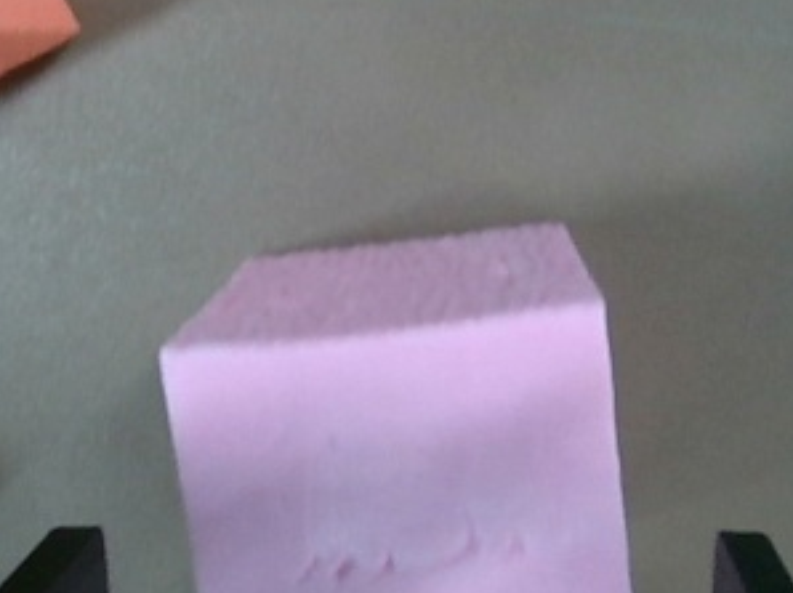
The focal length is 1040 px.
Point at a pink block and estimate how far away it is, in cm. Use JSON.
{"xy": [392, 413], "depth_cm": 13.8}
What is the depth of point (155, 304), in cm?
19.7
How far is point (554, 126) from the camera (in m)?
0.192
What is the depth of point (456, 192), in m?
0.194
